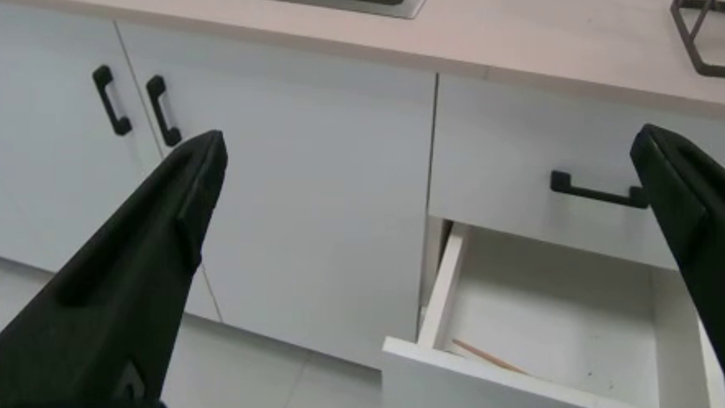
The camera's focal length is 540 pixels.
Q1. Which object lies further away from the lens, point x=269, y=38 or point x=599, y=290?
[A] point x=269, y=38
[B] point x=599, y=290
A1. [B]

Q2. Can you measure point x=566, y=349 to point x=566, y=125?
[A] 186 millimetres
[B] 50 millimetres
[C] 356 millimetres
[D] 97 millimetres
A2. [C]

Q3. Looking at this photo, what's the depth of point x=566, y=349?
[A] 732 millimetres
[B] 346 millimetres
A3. [A]

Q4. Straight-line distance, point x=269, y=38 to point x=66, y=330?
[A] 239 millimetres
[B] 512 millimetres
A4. [B]

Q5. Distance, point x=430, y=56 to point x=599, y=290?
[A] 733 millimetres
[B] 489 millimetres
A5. [B]

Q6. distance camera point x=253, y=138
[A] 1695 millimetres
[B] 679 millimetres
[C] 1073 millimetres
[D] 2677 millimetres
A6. [B]

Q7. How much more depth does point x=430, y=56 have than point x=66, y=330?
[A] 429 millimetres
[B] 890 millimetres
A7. [A]

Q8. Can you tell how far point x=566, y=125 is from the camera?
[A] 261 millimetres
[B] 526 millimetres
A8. [B]

